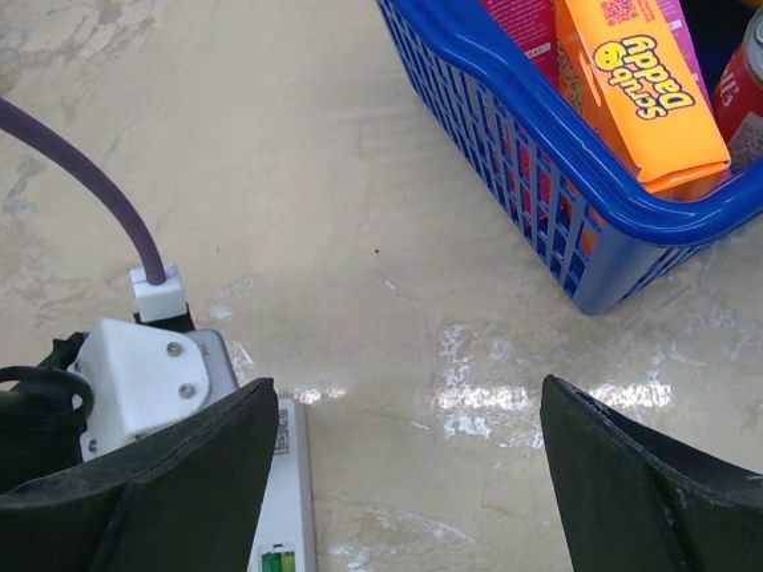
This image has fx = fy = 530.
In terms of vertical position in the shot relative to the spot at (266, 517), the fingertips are further up.
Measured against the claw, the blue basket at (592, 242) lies right.
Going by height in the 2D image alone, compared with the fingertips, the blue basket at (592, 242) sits higher.
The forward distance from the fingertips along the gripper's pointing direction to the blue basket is 0.09 metres.
